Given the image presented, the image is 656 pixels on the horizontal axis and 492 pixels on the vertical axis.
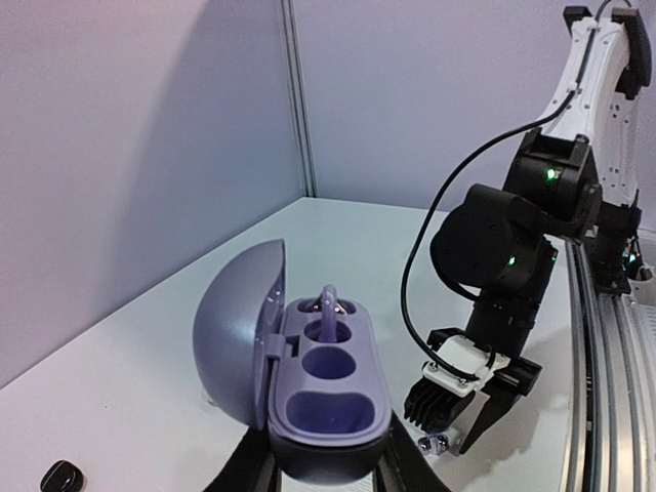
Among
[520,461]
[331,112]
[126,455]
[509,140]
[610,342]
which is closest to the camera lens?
[520,461]

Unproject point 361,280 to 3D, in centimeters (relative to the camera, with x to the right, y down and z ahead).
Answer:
(6.0, 6.6, 57.6)

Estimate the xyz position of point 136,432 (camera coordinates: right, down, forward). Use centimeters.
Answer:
(-21.7, 22.1, 32.0)

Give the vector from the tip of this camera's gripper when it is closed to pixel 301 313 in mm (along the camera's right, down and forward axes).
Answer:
(-7, -32, 5)

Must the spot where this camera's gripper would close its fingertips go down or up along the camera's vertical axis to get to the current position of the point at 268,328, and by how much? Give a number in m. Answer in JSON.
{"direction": "up", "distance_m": 0.031}

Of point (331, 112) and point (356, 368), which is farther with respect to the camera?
point (331, 112)

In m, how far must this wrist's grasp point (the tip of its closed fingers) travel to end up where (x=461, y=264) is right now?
0.16

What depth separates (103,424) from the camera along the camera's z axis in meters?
0.33

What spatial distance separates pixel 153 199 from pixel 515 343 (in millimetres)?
622

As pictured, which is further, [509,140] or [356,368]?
[509,140]

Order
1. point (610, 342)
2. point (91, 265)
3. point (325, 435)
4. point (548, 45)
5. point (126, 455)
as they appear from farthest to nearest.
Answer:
1. point (548, 45)
2. point (91, 265)
3. point (610, 342)
4. point (126, 455)
5. point (325, 435)

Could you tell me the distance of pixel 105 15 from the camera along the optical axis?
0.43 m

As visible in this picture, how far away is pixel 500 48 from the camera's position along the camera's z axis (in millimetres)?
616

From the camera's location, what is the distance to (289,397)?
6.7 cm

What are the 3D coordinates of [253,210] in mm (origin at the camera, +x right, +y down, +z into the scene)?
(-179, -75, 858)

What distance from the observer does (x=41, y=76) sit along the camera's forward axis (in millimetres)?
372

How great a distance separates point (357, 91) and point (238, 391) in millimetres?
881

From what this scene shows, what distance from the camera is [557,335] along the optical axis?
38.5 centimetres

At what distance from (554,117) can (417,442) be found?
329 millimetres

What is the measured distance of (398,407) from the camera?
0.34m

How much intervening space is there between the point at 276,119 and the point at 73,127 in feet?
1.76

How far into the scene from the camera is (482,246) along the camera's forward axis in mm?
210

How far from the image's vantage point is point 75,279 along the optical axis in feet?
1.58

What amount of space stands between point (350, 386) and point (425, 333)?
1.303ft

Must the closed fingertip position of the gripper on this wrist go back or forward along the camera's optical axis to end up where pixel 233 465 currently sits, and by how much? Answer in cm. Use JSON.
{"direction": "back", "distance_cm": 3.0}

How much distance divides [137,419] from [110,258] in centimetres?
31.5
